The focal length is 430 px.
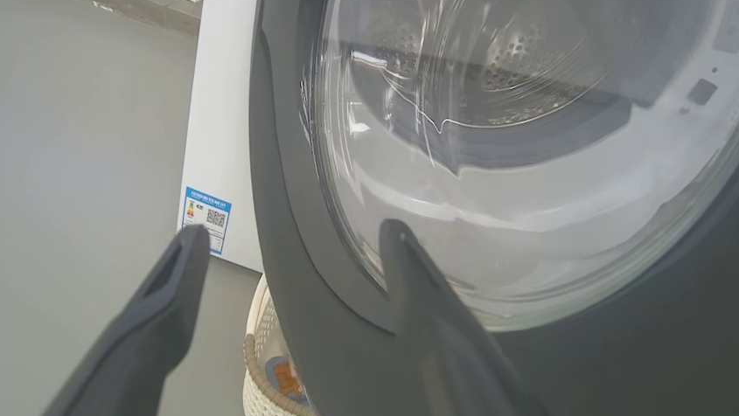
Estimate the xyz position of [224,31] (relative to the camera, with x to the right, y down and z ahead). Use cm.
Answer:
(-15.1, -18.4, 42.0)

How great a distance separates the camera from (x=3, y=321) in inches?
18.24

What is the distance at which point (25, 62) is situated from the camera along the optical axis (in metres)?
0.79

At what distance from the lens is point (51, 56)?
33.22 inches

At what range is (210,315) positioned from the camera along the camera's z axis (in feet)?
1.88

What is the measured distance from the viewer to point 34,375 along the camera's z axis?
444 millimetres

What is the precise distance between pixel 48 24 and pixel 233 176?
865 millimetres

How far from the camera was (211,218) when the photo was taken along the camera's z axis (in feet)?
1.88

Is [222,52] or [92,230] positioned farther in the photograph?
[92,230]

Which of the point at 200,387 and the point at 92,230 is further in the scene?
the point at 92,230

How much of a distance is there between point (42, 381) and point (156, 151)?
431mm

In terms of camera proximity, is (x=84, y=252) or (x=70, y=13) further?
(x=70, y=13)

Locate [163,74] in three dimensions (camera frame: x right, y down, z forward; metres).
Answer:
(-0.489, -0.315, 0.948)

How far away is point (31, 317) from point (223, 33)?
41.0cm

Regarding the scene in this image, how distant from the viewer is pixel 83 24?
991 mm

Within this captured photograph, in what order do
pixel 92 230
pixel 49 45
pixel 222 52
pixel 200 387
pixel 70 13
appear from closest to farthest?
pixel 222 52
pixel 200 387
pixel 92 230
pixel 49 45
pixel 70 13

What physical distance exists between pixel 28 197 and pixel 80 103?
274mm

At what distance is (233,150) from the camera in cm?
50.4

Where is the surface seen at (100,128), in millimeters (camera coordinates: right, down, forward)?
(-507, -145, 742)

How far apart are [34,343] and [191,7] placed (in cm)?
99.2

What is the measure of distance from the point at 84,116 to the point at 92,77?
0.510 feet

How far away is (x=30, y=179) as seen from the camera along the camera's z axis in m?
0.61

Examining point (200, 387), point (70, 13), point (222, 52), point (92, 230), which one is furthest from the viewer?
point (70, 13)
